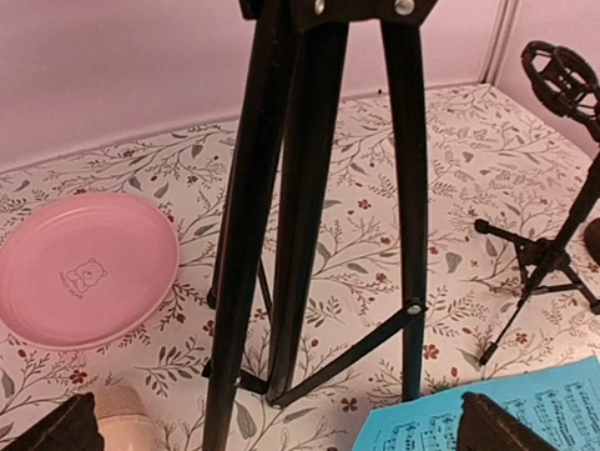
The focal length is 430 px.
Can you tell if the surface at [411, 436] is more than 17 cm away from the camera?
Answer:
yes
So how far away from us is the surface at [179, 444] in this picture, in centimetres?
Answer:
About 28.7 cm from the camera.
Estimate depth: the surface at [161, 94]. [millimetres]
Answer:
It's roughly 563 mm from the lens.
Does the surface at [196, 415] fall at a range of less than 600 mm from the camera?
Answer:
yes
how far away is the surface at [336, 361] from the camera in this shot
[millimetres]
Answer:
Roughly 251 mm from the viewpoint.
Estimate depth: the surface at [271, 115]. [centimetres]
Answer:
Roughly 11.5 cm from the viewpoint.
